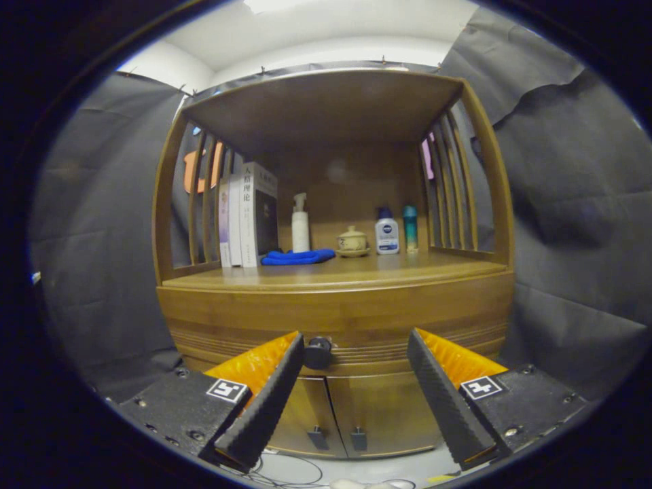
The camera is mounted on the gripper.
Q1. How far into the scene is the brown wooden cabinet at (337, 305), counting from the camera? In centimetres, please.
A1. 25

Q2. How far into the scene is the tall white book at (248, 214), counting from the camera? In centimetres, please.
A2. 47

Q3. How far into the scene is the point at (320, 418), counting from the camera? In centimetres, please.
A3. 25

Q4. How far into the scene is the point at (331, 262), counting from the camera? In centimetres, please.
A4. 49

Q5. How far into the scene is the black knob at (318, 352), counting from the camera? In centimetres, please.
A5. 21

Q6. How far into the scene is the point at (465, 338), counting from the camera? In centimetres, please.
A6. 23

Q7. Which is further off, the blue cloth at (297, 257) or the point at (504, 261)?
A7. blue cloth at (297, 257)

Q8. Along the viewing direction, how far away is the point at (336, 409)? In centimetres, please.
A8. 25

